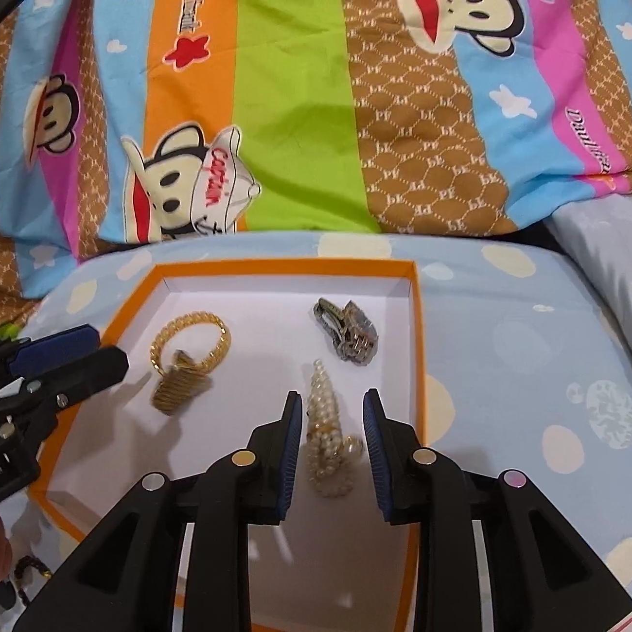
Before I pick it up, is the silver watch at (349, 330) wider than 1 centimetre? yep
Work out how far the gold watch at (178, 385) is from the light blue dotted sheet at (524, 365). around 21 centimetres
